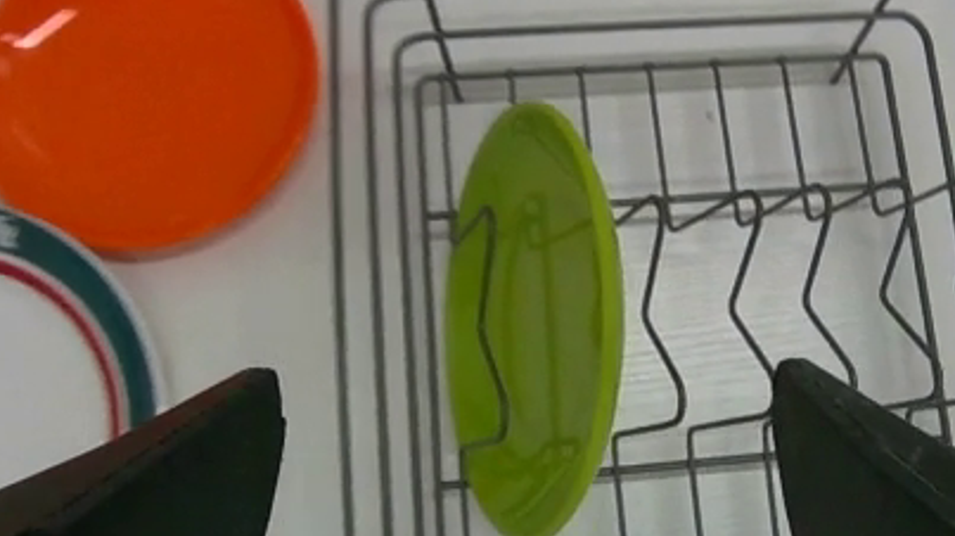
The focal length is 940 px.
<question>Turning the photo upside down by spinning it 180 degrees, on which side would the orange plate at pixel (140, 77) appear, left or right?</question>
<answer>Right</answer>
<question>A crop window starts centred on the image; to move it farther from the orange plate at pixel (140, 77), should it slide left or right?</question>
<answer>Right</answer>
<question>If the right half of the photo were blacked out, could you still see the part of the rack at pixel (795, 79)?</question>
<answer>No</answer>
